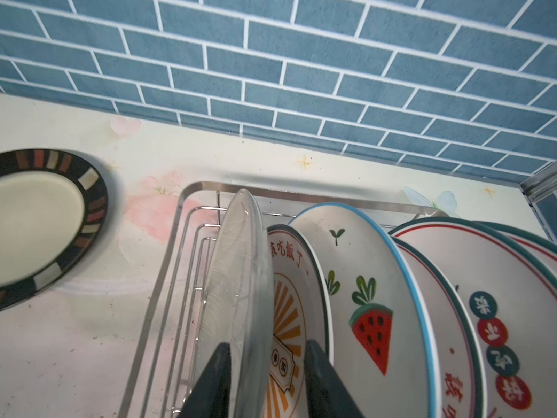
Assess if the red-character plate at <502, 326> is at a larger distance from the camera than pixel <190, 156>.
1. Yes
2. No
2
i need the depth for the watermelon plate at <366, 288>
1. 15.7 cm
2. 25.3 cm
1
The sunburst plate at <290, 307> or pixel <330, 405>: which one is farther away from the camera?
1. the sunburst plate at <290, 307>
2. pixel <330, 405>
1
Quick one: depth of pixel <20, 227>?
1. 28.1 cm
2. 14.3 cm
1
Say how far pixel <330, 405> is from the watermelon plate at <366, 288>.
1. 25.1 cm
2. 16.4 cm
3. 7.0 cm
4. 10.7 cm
4
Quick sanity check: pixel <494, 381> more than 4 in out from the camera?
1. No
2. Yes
2
